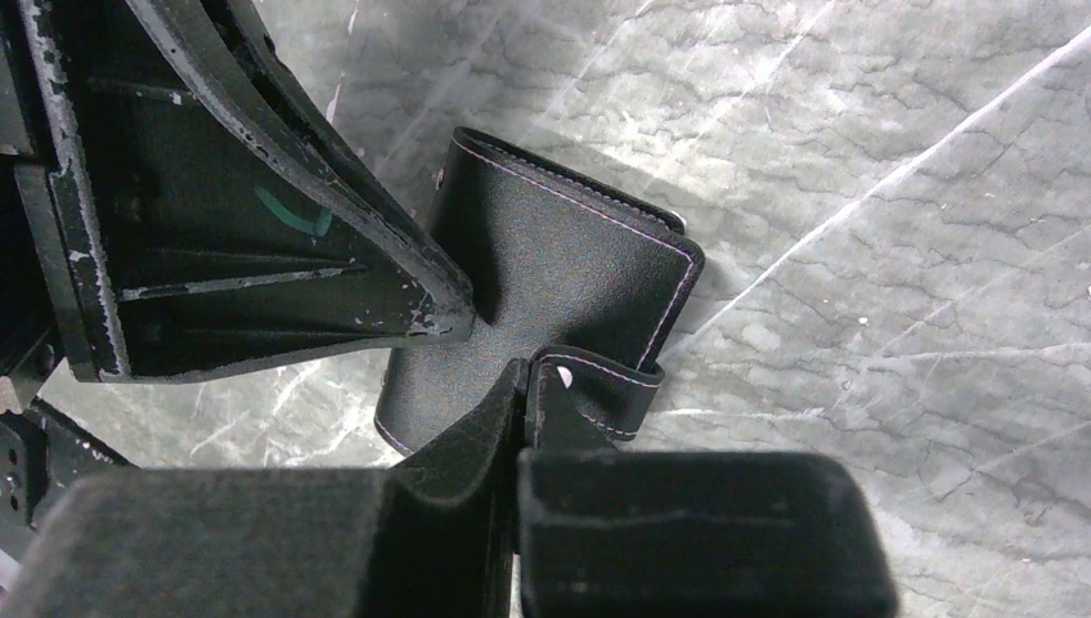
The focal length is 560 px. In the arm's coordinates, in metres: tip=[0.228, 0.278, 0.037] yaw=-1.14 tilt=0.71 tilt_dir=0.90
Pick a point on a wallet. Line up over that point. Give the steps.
Wallet: at (580, 263)
Spot straight below the gripper: (556, 357)
Error right in the picture ~ 0.008 m
Error up in the picture ~ 0.028 m
Picture right, in the arm's axes = (cos(yaw), sin(yaw)) = (cos(-1.14), sin(-1.14)) = (0.418, -0.909)
Picture up, in the arm's axes = (-sin(yaw), cos(yaw)) = (0.909, 0.418)
Move = error right * picture right + error up * picture up = 0.008 * (0.418, -0.909) + 0.028 * (0.909, 0.418) = (0.029, 0.004) m
New position = tip + move = (0.228, 0.278) + (0.029, 0.004) = (0.257, 0.282) m
Length of the move = sqrt(0.029**2 + 0.004**2) = 0.029 m
Lined up to begin with (within 0.02 m)? 0.029 >= 0.02, so no
